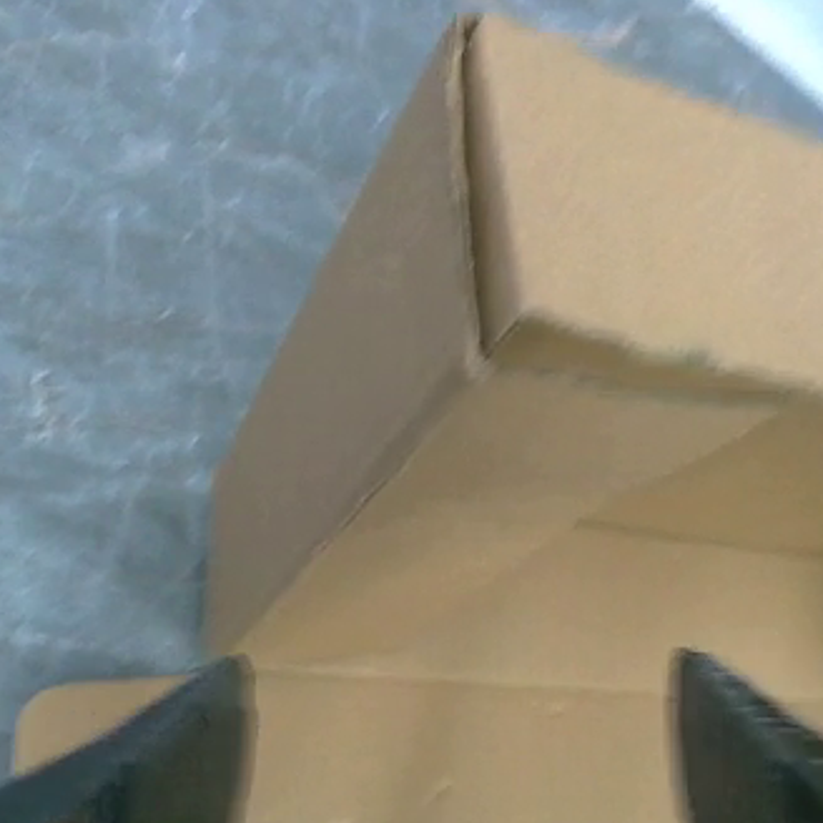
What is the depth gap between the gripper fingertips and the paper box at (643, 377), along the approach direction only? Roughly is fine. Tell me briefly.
Roughly 35 millimeters.
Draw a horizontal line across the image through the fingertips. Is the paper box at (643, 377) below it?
No.
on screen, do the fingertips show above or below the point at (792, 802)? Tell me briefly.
The fingertips appear above the point at (792, 802) in the photo.
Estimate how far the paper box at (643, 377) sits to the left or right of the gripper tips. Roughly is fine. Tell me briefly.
Should be 28 millimeters to the right.
